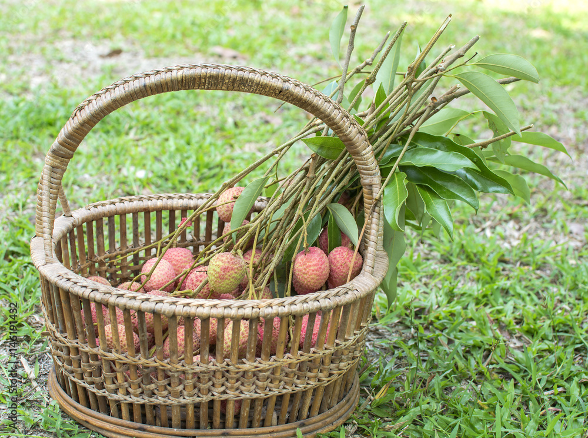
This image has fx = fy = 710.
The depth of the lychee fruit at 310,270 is 57.4 cm.
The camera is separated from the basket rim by 51.1 cm.
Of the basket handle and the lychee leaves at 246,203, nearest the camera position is the basket handle.
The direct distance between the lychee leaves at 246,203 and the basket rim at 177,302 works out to 12.5 cm.
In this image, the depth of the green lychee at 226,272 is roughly 56.0 cm.
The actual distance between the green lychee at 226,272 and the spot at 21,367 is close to 23.3 cm.
